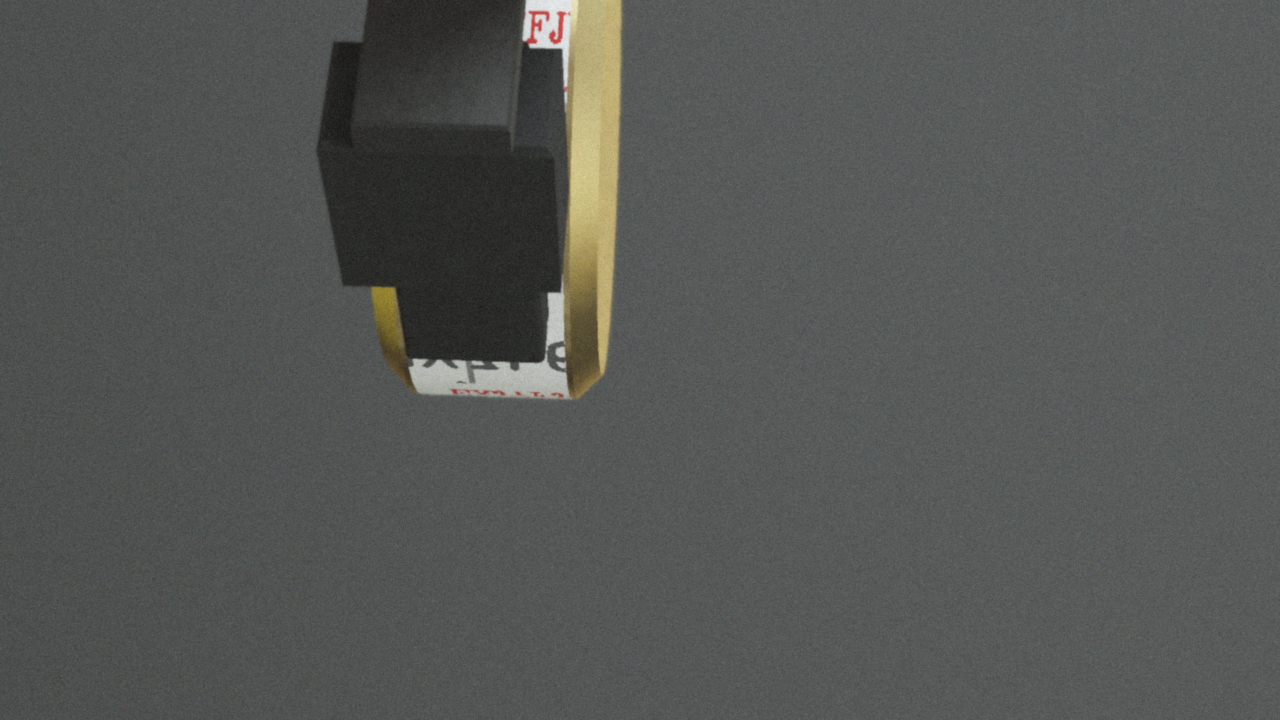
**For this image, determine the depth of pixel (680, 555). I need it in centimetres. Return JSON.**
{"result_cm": 63.6}

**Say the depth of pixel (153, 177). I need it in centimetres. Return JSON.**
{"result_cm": 71.2}

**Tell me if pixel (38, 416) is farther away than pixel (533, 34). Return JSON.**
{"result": true}

